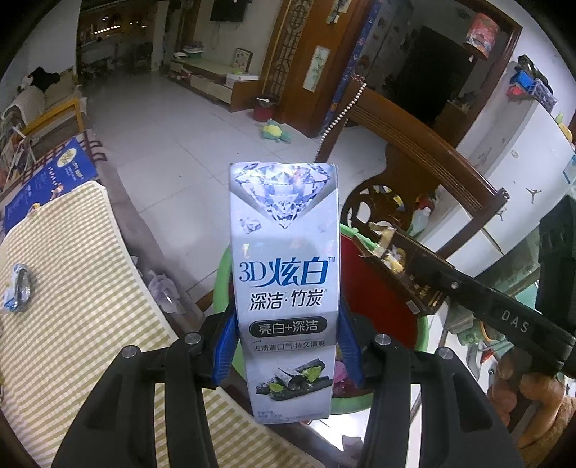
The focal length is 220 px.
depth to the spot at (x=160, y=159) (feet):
4.5
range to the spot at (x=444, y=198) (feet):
4.1
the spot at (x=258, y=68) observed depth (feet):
6.2
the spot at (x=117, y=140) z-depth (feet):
4.6
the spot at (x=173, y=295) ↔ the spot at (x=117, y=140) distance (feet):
6.8
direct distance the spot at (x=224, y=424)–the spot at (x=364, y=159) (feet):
7.9
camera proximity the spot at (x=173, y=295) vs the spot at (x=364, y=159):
spot at (x=173, y=295)
